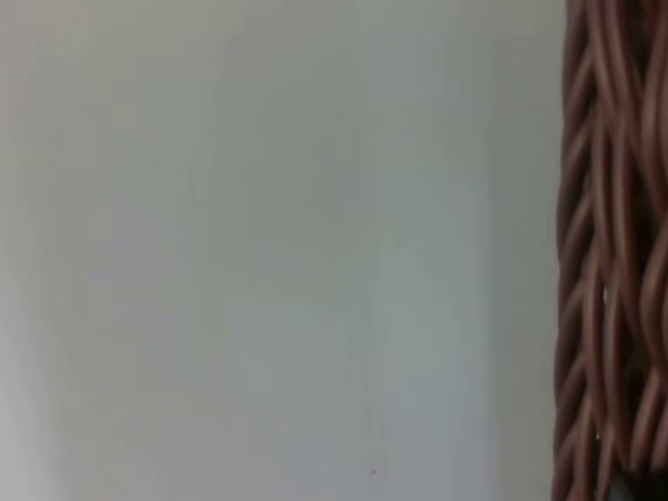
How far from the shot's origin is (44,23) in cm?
18.2

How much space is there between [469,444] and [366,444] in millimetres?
28

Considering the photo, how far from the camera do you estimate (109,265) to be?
0.190 meters

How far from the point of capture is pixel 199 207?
7.67 inches

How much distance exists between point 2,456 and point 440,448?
10.5 cm

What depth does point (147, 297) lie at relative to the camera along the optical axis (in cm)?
19.2

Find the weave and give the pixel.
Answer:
(667, 226)

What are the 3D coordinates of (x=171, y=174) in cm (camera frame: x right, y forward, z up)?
(-3.6, 19.2, 1.7)

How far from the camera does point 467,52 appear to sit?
210 millimetres

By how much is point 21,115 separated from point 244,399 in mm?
79

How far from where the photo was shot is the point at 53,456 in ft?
0.633

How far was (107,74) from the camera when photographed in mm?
186

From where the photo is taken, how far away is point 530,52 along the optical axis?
0.216 metres

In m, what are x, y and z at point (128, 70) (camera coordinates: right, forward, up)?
(-0.043, 0.187, 0.038)

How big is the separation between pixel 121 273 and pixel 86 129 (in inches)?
1.23
